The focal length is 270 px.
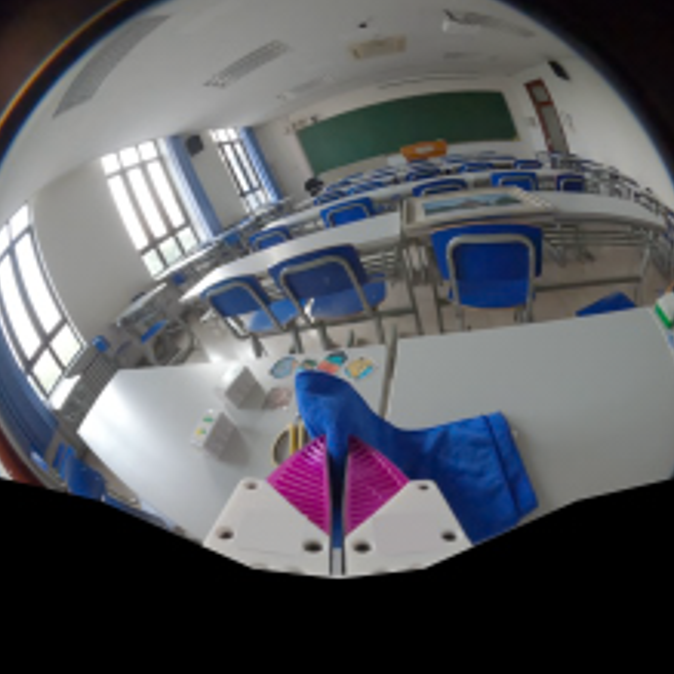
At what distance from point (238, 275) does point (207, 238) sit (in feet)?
14.118

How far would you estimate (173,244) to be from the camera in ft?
13.270

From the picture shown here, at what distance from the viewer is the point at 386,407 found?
0.375m

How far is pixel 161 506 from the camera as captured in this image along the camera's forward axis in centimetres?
32.2

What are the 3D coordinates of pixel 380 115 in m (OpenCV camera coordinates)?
(1.043, -5.414, 4.815)

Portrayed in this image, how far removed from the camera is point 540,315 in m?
1.373

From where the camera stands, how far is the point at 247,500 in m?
0.079

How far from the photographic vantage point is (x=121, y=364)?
2.549 m

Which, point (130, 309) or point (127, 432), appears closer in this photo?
point (127, 432)

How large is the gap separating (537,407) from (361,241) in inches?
34.16

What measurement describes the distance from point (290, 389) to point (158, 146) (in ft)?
18.766

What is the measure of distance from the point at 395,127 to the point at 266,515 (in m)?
7.280

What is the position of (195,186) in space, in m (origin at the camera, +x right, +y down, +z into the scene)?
(-2.696, -2.852, 3.984)

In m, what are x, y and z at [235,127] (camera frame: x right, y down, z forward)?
(-2.545, -5.197, 4.765)

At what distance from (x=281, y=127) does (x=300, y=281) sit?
6.952m

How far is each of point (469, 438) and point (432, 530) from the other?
0.234 metres

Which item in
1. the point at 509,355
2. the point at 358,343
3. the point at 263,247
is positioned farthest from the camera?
the point at 263,247

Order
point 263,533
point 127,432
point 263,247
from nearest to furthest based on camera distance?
point 263,533
point 127,432
point 263,247

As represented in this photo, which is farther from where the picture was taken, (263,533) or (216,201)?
(216,201)

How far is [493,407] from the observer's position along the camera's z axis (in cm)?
29.6

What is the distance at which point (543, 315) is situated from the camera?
1.364 m

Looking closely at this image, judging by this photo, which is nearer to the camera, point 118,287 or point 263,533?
point 263,533

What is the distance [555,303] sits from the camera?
1.381m
